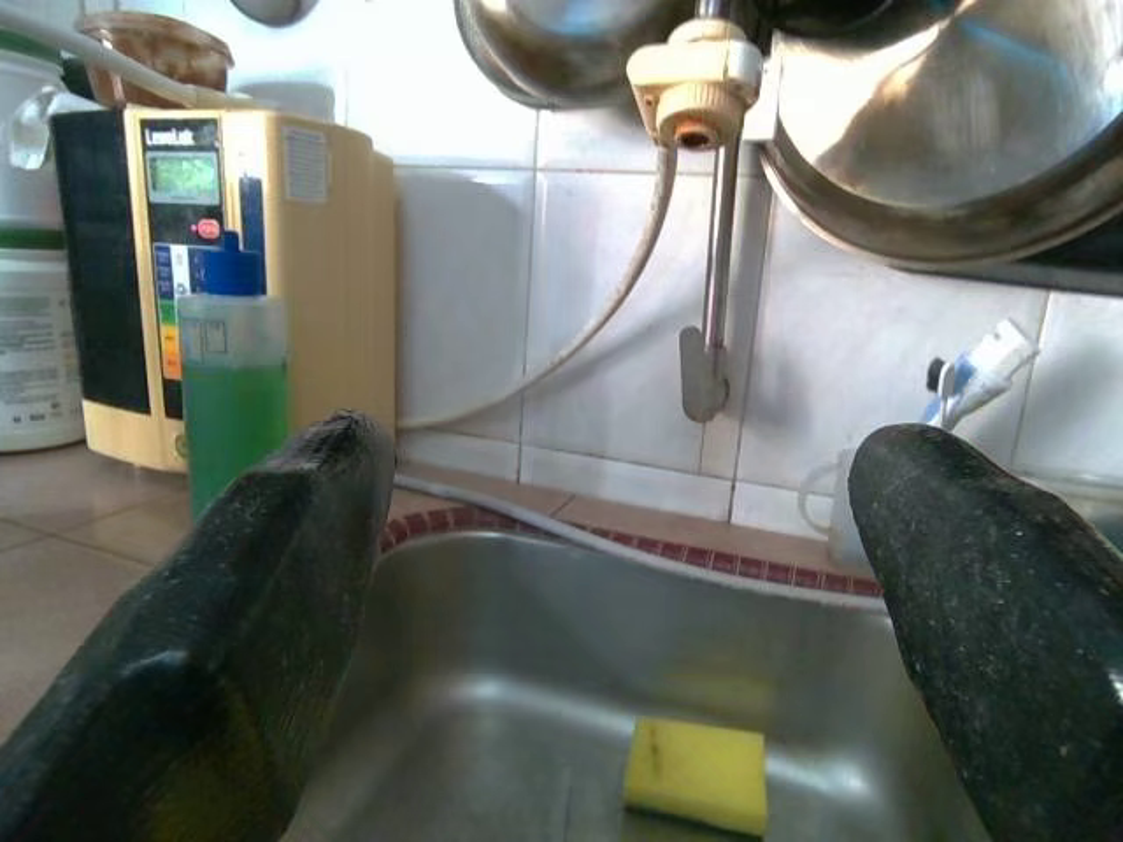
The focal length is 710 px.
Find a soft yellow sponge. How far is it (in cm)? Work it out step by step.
Position in the image: (699, 772)
Edges: (629, 763), (764, 785)
Span in the image = √((764 − 629)² + (785 − 763)²) = 137 px
Real span ≈ 9.1 cm
Depth = focal length × real span / span in the image = 710 × 9.1 / 137 = 47.2 cm
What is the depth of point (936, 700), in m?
0.078
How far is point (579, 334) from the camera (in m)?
0.568
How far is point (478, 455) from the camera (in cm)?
65.5
